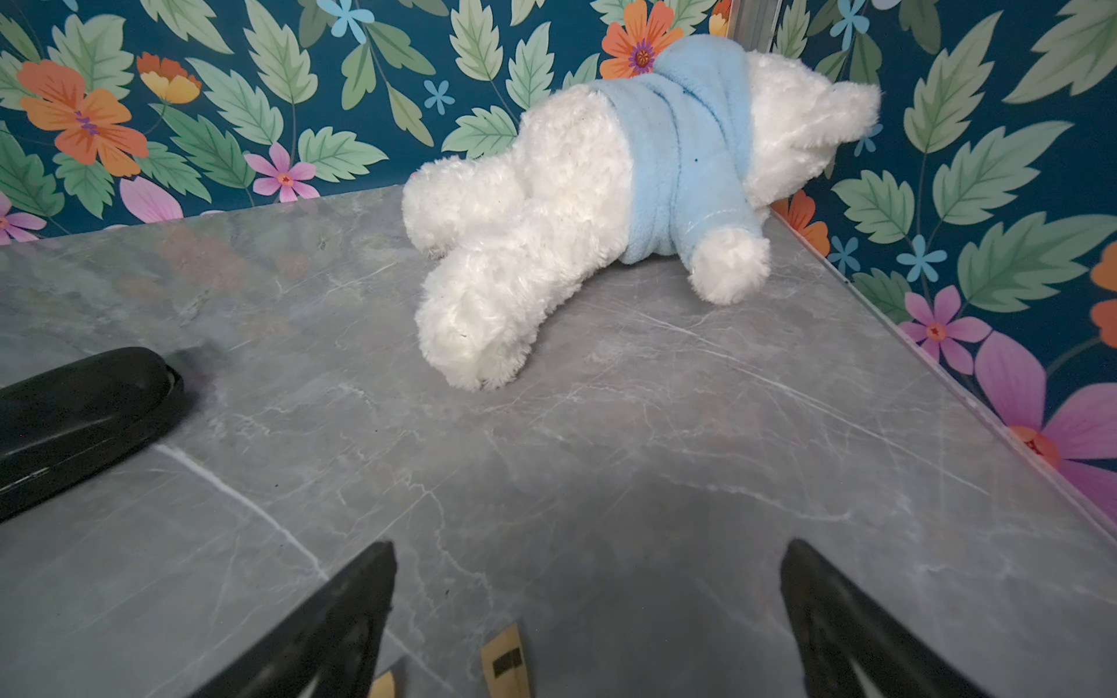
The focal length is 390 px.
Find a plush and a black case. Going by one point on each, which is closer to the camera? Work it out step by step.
Plush: pixel (646, 166), depth ~ 21.4 cm
Black case: pixel (130, 388), depth ~ 19.3 cm
Depths: 19.3 < 21.4
Closer to the camera: black case
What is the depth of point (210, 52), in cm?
31.0
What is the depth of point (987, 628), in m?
0.15
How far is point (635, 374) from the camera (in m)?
0.23
